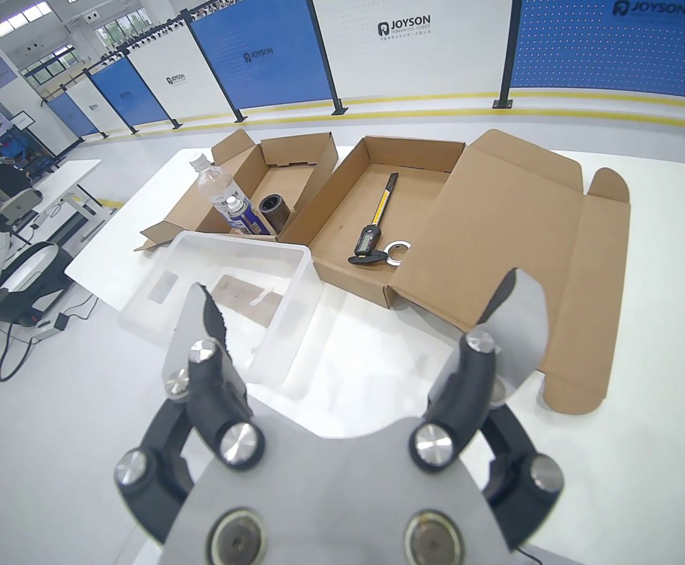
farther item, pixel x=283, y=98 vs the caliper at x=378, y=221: Pixel x=283, y=98
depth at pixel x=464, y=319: 30 cm
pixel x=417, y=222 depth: 46 cm
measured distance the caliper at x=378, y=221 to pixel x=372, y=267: 10 cm
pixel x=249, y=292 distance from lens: 48 cm
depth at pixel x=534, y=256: 34 cm
